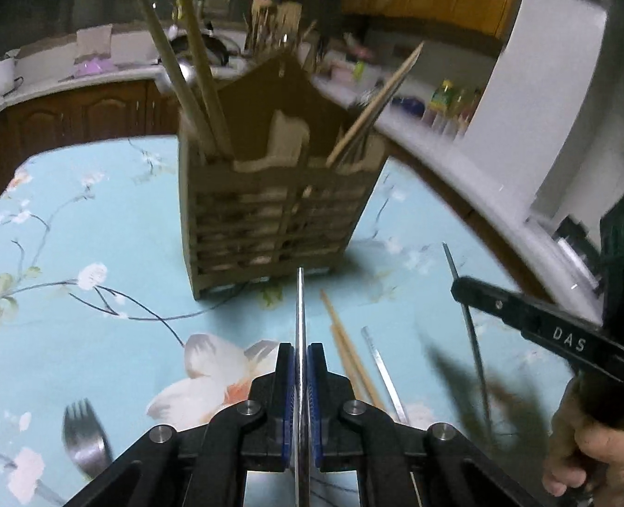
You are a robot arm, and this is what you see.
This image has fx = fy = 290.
Comparing how far pixel <161, 79> and pixel <462, 253> are from the camera, the nearer is pixel <161, 79>.
Given pixel <443, 130> and pixel <105, 240>, the farther one from the lens is pixel <443, 130>.
Between pixel <289, 360> and pixel <338, 306>, the one that lies farther from the camera is pixel <338, 306>.
